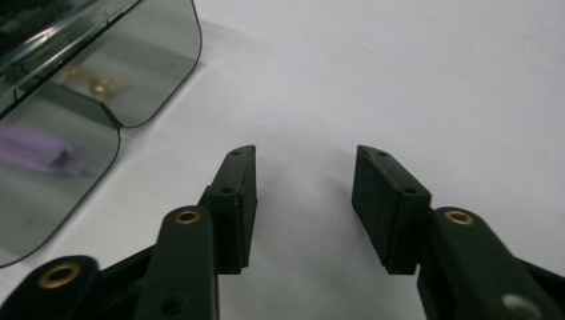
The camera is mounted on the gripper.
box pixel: x=100, y=80
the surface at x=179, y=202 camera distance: 11.0 cm.
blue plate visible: 0.
